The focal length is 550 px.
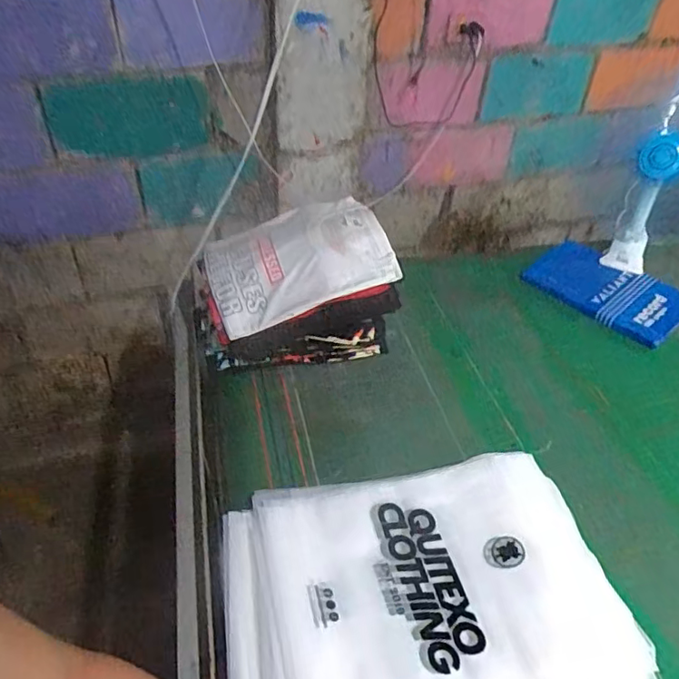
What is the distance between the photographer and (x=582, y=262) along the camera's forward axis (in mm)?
1177

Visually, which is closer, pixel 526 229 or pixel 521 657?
pixel 521 657

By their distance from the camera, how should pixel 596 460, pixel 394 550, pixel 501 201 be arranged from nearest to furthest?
pixel 394 550 < pixel 596 460 < pixel 501 201

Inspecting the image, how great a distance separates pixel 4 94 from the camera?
1.23 meters

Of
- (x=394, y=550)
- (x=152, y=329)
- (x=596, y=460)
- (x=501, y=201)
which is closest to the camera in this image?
(x=394, y=550)

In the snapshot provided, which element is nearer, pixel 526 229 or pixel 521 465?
pixel 521 465

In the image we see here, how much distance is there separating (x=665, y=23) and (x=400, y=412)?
207.4cm

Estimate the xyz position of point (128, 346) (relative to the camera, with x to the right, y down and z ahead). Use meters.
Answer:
(-0.699, 0.023, 1.824)

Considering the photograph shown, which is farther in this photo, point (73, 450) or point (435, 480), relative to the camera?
point (73, 450)

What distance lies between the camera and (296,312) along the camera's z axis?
82.7 centimetres

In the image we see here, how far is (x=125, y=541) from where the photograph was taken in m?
1.85

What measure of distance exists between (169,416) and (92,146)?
885mm

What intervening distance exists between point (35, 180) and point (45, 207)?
83 mm

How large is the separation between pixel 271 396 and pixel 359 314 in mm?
190

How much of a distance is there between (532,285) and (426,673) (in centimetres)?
80.0

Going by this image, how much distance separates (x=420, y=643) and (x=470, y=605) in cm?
7.1

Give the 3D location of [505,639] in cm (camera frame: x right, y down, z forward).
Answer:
(17.3, 31.3, 57.4)

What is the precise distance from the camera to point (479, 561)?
638 millimetres

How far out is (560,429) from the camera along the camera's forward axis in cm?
86.1

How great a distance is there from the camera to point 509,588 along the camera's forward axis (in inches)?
24.04

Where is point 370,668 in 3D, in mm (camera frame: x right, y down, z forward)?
(32, 332, 555)

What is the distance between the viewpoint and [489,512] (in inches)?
26.57

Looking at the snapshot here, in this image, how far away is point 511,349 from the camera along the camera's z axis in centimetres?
99.3
